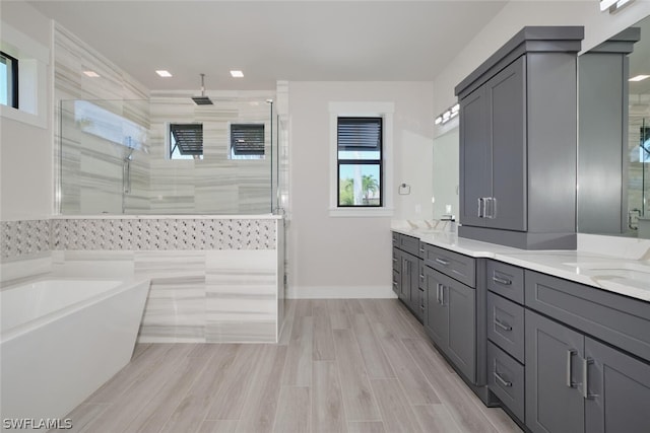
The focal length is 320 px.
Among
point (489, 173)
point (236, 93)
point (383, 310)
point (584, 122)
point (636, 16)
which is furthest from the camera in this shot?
point (236, 93)

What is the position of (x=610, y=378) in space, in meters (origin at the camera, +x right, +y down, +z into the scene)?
(0.95, 0.54, 1.07)

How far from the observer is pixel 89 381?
1.90 m

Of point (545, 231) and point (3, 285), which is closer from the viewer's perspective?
point (545, 231)

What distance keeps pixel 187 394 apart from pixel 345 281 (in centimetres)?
246

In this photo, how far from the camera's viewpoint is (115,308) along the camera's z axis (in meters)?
2.09

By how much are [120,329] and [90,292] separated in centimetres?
48

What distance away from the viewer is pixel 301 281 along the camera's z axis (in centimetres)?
411

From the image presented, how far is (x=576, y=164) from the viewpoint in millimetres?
1863

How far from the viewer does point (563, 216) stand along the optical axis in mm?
1870

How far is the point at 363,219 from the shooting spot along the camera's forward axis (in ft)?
13.6

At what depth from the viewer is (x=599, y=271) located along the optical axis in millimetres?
1240

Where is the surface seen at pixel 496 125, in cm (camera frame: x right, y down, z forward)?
(114, -61, 215)

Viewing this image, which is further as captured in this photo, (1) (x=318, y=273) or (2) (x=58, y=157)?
(1) (x=318, y=273)

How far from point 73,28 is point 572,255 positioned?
14.0ft

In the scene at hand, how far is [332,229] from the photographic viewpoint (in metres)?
4.14

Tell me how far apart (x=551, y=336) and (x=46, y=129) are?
3.81m

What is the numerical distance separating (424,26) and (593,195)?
2.05 meters

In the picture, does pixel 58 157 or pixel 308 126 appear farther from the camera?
pixel 308 126

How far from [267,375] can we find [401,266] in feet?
6.61

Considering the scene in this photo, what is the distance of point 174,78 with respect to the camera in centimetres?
397

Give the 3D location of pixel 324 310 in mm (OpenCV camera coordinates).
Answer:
(-6, 1060, 3605)

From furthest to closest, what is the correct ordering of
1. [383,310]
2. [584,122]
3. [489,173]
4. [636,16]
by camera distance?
[383,310] → [489,173] → [584,122] → [636,16]
